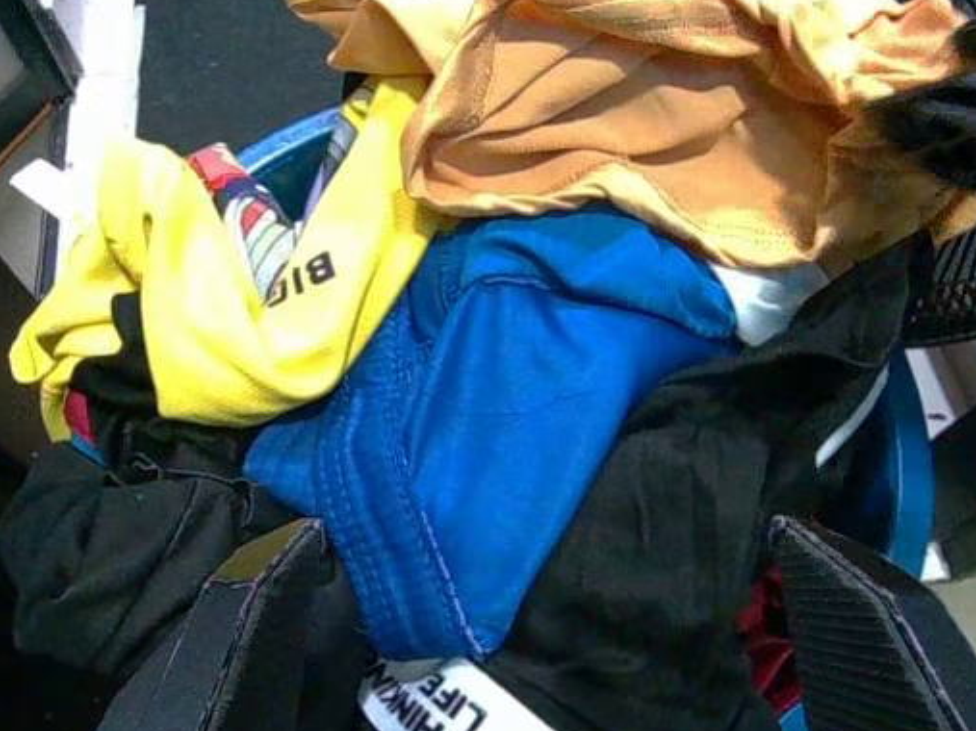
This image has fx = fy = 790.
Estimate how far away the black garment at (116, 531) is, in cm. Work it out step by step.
Physical size ≈ 7.0 cm
Opposite edges: (15, 628), (198, 454)
Apparent size = √((198 − 15)² + (628 − 454)²) = 253 px
Depth = focal length × physical size / apparent size = 790 × 7.0 / 253 = 21.9 cm
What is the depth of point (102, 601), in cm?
20.6
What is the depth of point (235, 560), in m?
0.097
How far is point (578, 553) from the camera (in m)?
0.222
